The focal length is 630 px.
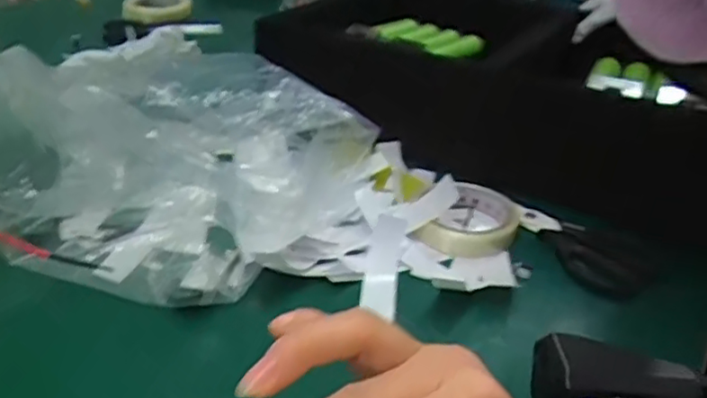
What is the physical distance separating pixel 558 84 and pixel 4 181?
51.6 centimetres

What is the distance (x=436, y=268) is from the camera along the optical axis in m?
0.536

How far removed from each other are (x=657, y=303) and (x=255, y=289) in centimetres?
32.2

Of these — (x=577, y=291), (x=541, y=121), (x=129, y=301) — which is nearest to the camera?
(x=129, y=301)

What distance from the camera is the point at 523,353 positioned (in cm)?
47.8

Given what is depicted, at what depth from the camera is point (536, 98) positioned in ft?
2.236

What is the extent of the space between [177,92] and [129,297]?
0.582 ft

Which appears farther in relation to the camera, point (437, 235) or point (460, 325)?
point (437, 235)

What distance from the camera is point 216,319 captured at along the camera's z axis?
46.6cm

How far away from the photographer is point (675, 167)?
2.899 feet

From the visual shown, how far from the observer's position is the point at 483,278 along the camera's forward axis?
52.5cm

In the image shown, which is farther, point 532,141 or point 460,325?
point 532,141

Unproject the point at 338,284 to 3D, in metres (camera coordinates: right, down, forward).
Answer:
(-0.012, 0.067, 0.498)

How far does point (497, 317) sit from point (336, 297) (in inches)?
4.87

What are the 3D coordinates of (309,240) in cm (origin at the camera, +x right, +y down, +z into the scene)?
(-3.7, 3.5, 53.5)

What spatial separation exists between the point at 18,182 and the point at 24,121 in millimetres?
49

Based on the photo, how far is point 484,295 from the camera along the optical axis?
49.4 centimetres

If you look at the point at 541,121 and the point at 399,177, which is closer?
the point at 399,177

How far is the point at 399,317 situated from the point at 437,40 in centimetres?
49.8

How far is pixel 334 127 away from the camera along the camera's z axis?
61.6 cm

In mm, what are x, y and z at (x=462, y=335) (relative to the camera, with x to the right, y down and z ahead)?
(82, 102, 481)

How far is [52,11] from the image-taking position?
3.498 feet

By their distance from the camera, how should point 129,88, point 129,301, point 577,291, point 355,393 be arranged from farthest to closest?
point 129,88 > point 577,291 > point 129,301 > point 355,393
